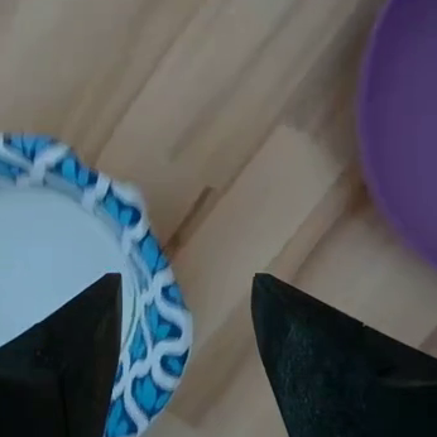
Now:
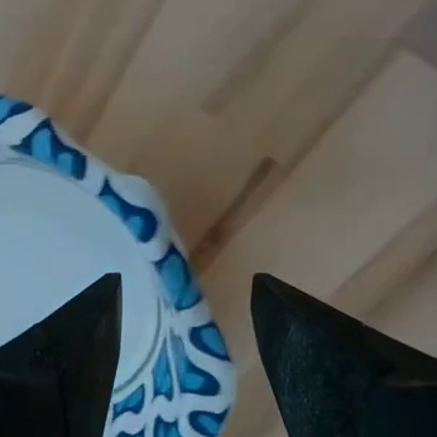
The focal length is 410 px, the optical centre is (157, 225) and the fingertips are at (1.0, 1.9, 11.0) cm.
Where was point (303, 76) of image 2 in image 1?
[229, 134]
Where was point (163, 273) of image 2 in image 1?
[143, 249]
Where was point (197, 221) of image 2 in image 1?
[161, 230]
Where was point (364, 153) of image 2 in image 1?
[267, 183]
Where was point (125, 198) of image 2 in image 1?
[121, 199]
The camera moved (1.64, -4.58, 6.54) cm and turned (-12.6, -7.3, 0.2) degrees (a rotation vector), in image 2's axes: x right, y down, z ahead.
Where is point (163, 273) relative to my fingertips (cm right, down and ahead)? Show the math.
Match in image 1: (143, 249)
Lens distortion: small
Without the rotation = (143, 249) rotated by (12.6, 7.3, -0.2) degrees = (196, 158)
Shift in y = 158 − 273 = -115 px
Pixels from centre = 158 − 225 = -67 px
Depth = (focal length × move down − pixels from centre × move ahead) ÷ shift = (410 × (-4.58) − (-67) × 6.54) ÷ (-115) = (-1877.8 − (-438.18)) ÷ (-115) = -1439.62 ÷ (-115) = 12.5 cm
Right of the camera = (x − centre x) × depth ÷ focal length = (163 − 157) × 12.5 ÷ 410 = 0.2 cm
Down from the camera = (y − centre y) × depth ÷ focal length = (273 − 225) × 12.5 ÷ 410 = 1.5 cm
From the fingertips = (right, down, depth) − fingertips = (0.2, 1.5, 12.5) − (1.0, 1.9, 11.0) = (-0.8, -0.4, 1.5) cm
Would the fingertips close on that exact spot? no
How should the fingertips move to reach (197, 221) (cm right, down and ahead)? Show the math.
Match in image 1: (161, 230)
Lens distortion: small
Without the rotation = (161, 230) rotated by (12.6, 7.3, -0.2) degrees = (214, 138)
Shift in y = 138 − 221 = -83 px
Pixels from centre = 138 − 225 = -87 px
Depth = (focal length × move down − pixels from centre × move ahead) ÷ shift = (410 × (-4.58) − (-87) × 6.54) ÷ (-83) = (-1877.8 − (-568.98)) ÷ (-83) = -1308.82 ÷ (-83) = 15.8 cm
Right of the camera = (x − centre x) × depth ÷ focal length = (197 − 157) × 15.8 ÷ 410 = 1.5 cm
Down from the camera = (y − centre y) × depth ÷ focal length = (221 − 225) × 15.8 ÷ 410 = -0.2 cm
From the fingertips = (right, down, depth) − fingertips = (1.5, -0.2, 15.8) − (1.0, 1.9, 11.0) = (0.5, -2.1, 4.8) cm
Would the fingertips close on that exact spot? no
